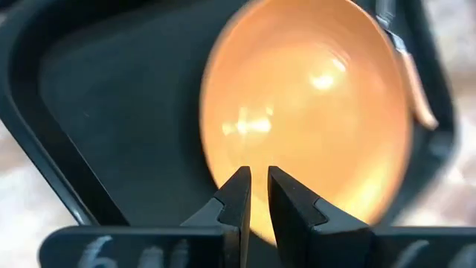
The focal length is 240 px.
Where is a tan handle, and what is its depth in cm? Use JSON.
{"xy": [420, 106], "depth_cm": 32.6}
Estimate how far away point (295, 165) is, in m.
0.250
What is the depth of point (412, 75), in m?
0.318
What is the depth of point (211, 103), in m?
0.189
